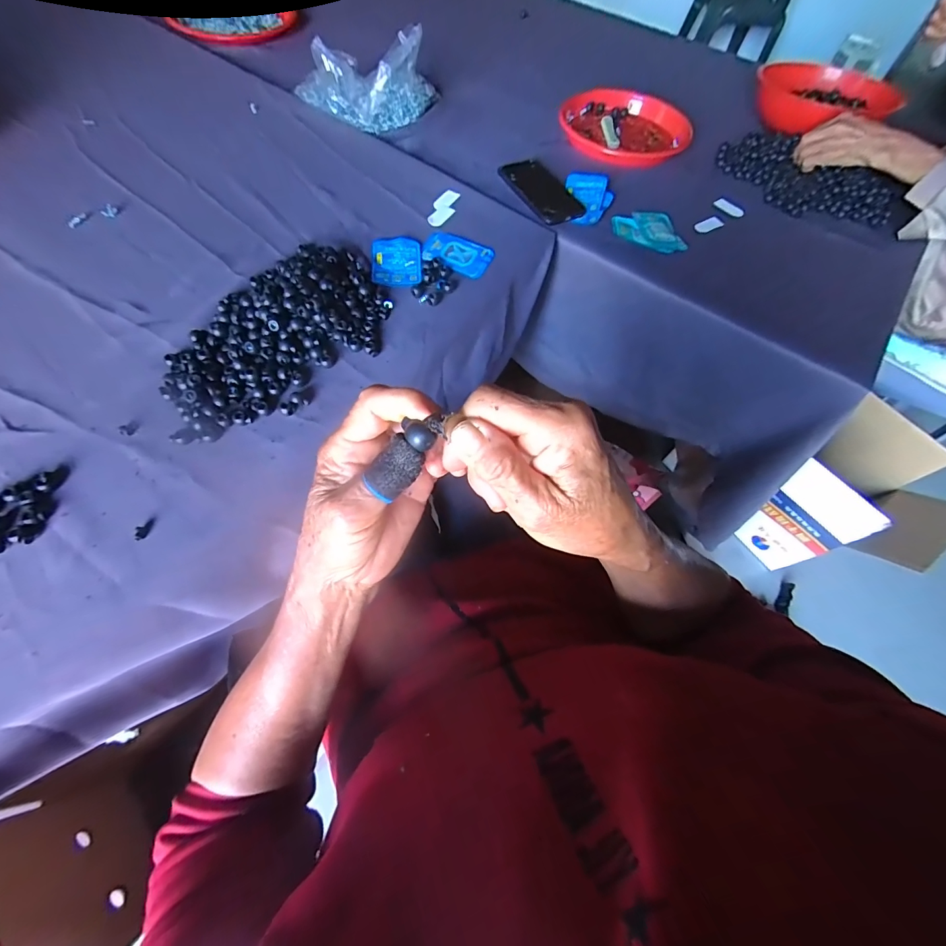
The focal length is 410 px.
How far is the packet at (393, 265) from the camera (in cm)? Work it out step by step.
Opposite edges: (399, 236), (399, 288)
Physical size ≈ 7.0 cm
Size in the image = 288 − 236 = 52 px
Distance = focal length × physical size / size in the image = 410 × 7.0 / 52 = 55.2 cm
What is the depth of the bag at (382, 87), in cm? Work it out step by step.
Opposite edges: (295, 94), (438, 94)
Physical size ≈ 24.7 cm
Size in the image = 438 − 295 = 143 px
Distance = focal length × physical size / size in the image = 410 × 24.7 / 143 = 70.8 cm
